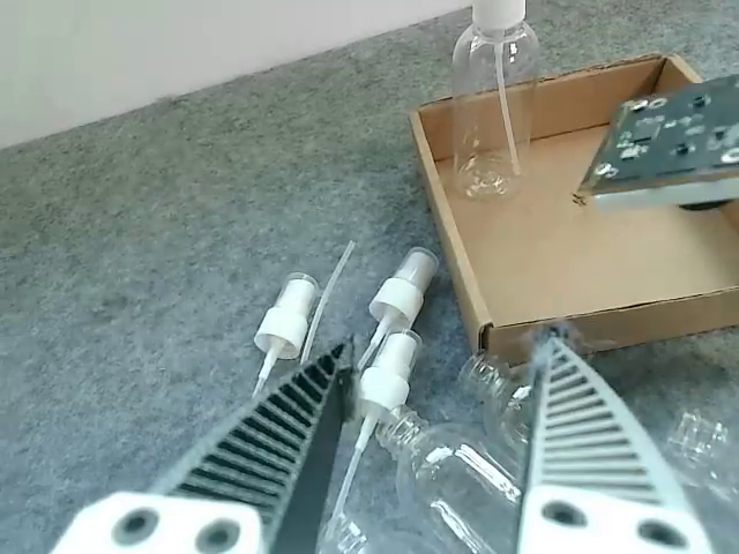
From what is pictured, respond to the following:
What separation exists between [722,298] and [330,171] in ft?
0.739

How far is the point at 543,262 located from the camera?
270 millimetres

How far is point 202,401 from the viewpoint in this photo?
0.253m

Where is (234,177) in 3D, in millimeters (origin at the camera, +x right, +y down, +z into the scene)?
(-90, -66, 350)

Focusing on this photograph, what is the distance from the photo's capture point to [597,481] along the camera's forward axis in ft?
0.262

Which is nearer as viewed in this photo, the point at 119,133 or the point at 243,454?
the point at 243,454

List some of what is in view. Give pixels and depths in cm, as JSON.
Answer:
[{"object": "bottle necks", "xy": [508, 387], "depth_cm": 23.5}]

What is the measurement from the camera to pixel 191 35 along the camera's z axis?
39.8 cm

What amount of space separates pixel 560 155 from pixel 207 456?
0.938ft

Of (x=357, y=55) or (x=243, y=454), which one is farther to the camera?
(x=357, y=55)

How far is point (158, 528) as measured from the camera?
7.4 centimetres

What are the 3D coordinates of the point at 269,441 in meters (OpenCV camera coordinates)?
(-0.018, 0.031, 0.097)

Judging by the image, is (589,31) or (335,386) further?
(589,31)

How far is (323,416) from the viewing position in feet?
0.359

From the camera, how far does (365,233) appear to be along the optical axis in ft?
0.994

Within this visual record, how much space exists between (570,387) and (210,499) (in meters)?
0.069

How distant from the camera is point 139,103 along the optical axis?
1.381 feet

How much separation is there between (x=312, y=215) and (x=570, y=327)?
16.7 cm
